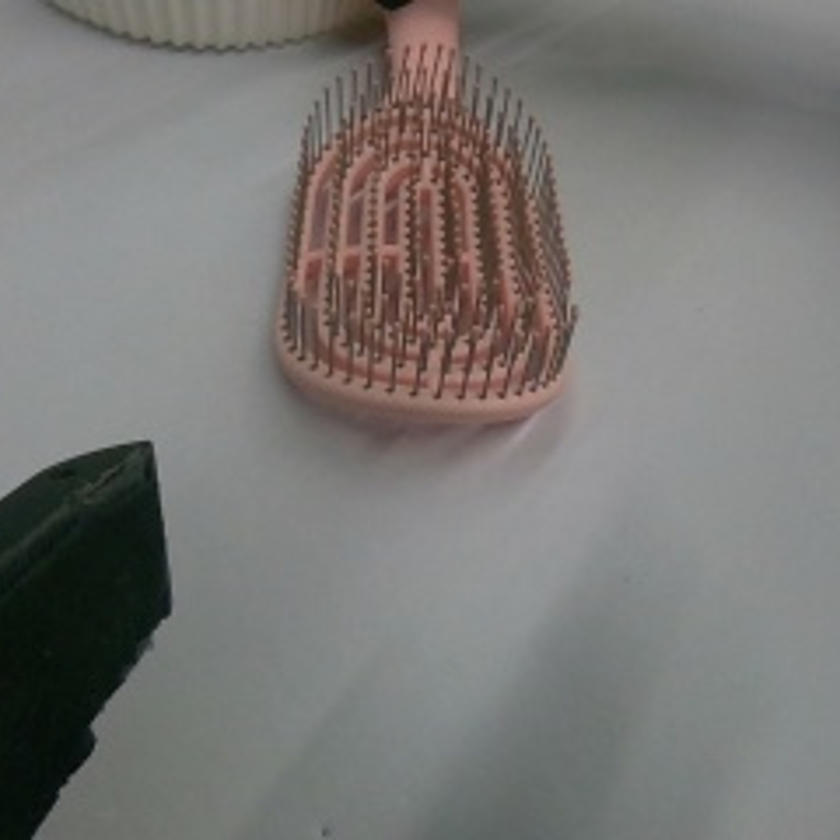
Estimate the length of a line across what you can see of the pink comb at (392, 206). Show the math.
Real size ≈ 7.7 cm
Endpoints: (295, 192), (561, 232)
Size in pixels = √((561 − 295)² + (232 − 192)²) = 269 px
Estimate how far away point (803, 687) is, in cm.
15.1
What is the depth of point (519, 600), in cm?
15.4
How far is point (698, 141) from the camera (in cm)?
28.8
